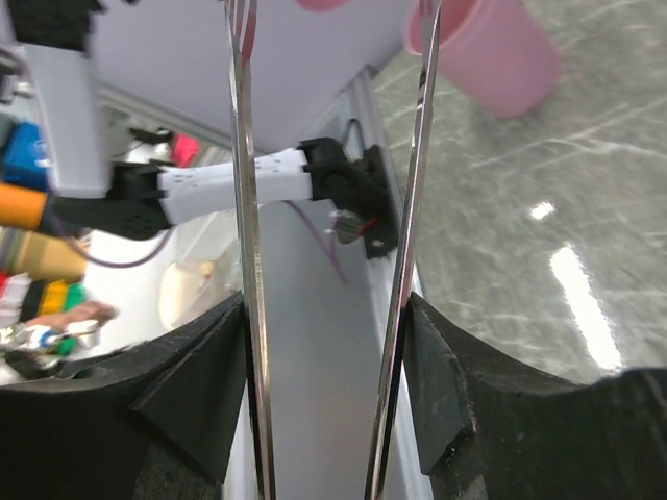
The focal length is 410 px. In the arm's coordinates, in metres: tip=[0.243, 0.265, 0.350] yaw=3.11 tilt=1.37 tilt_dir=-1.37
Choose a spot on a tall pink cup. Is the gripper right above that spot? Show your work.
Tall pink cup: pixel (498, 56)
Where the gripper would land: (629, 367)
Offset right in the picture ≈ -0.020 m
Offset up in the picture ≈ 0.311 m
Picture right, in the arm's axes = (cos(yaw), sin(yaw)) = (cos(3.11), sin(3.11)) = (-1.000, 0.032)
Picture up, in the arm's axes = (-sin(yaw), cos(yaw)) = (-0.032, -1.000)
Move = offset right · picture right + offset up · picture up = -0.020 · (-1.000, 0.032) + 0.311 · (-0.032, -1.000) = (0.010, -0.312) m
Goal = tip + move = (0.243, 0.265) + (0.010, -0.312) = (0.253, -0.047) m
Distance to move = √(0.010² + (-0.312)²) = 0.312 m
Lined up (within 0.02 m)? 0.312 ≥ 0.02, so no
